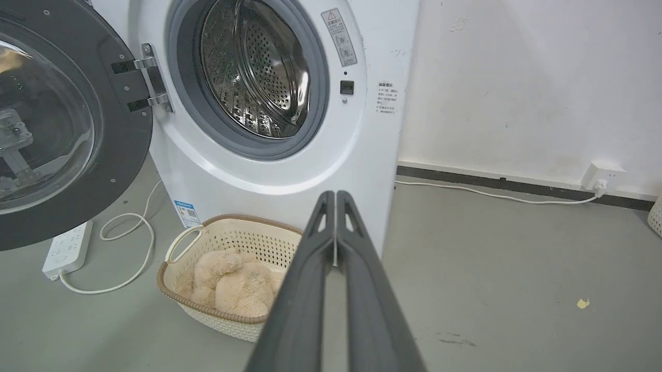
- Which is nearer to the camera, would you say: point (x=192, y=278) or point (x=57, y=96)?
- point (x=57, y=96)
- Range to point (x=393, y=254)? Give it in centimeters.
- 73.7 centimetres
- Less than 43 centimetres from the camera: is that where point (x=488, y=225) is? Answer yes or no.
- no
